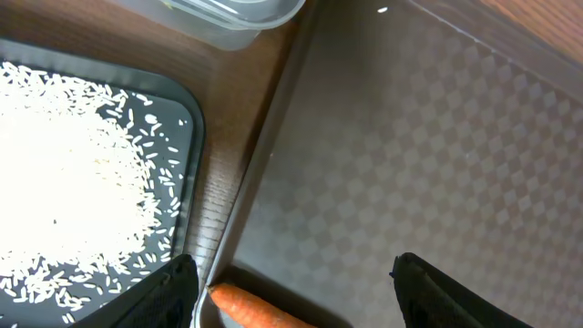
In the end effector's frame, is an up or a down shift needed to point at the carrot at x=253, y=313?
Down

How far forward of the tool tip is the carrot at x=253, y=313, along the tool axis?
5.5 centimetres

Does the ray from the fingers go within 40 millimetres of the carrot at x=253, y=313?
No

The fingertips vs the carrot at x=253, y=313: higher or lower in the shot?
Higher

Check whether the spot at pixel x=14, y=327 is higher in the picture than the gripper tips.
No

